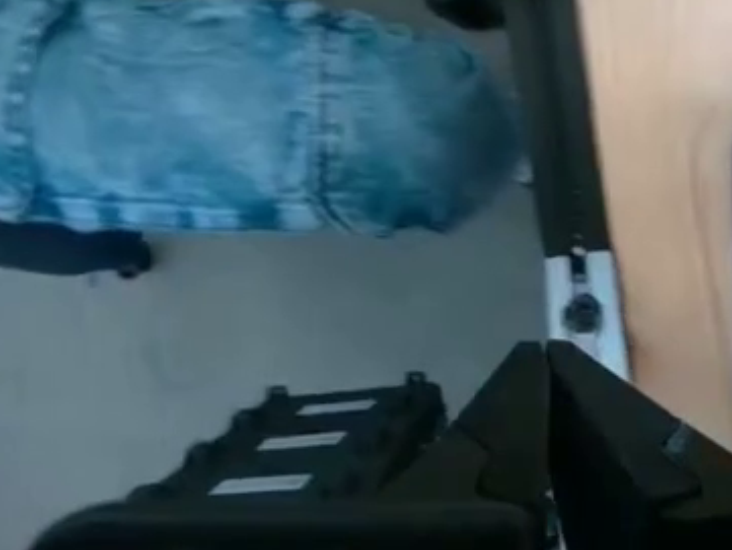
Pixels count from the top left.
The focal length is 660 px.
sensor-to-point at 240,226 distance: 42.0 cm
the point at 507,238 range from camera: 101.7 cm
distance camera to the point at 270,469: 33.7 cm
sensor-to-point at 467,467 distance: 6.4 cm
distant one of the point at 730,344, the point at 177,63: the point at 177,63
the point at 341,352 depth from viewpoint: 116.8 cm
